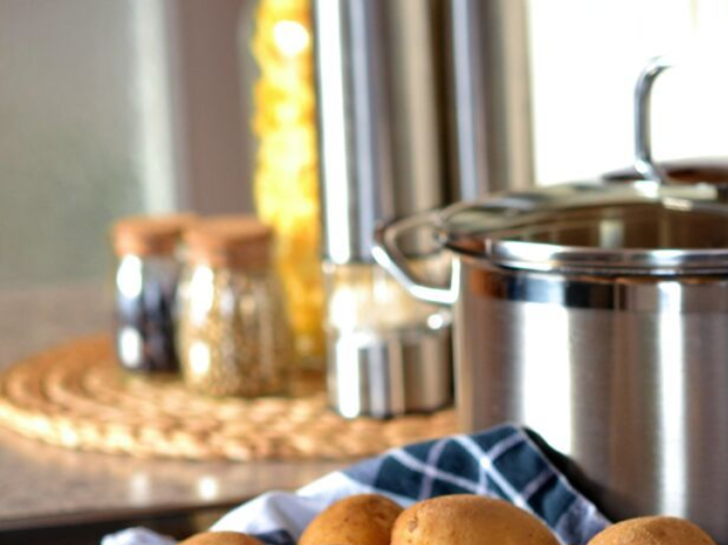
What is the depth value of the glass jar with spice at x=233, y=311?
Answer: 139.2 cm
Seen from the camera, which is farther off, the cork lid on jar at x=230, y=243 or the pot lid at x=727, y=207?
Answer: The cork lid on jar
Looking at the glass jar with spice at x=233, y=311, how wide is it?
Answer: 6.3 cm
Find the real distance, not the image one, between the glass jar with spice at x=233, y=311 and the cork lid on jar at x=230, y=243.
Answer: 4.1 cm
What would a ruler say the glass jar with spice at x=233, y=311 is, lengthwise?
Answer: 10.6 cm
